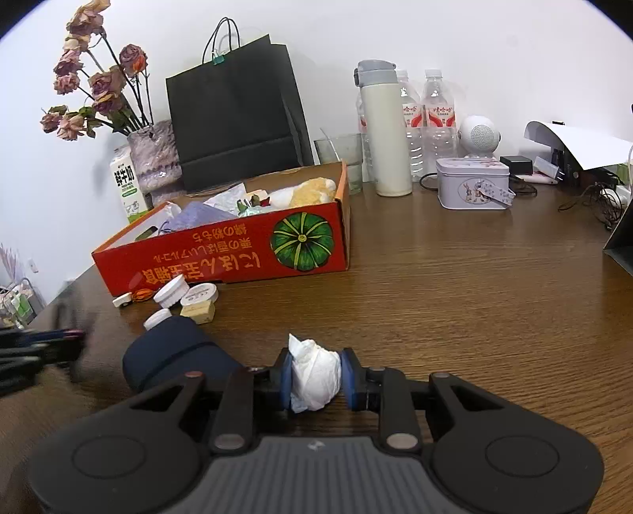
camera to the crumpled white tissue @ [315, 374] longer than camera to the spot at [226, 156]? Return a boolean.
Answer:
False
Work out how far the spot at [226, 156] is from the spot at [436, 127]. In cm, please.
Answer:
Approximately 39.6 cm
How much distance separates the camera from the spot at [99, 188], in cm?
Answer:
Approximately 71.0 cm
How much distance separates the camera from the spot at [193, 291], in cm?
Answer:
Approximately 28.1 cm
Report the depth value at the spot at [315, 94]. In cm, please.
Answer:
Approximately 50.3 cm
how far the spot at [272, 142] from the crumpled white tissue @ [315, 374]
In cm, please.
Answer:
Approximately 45.8 cm
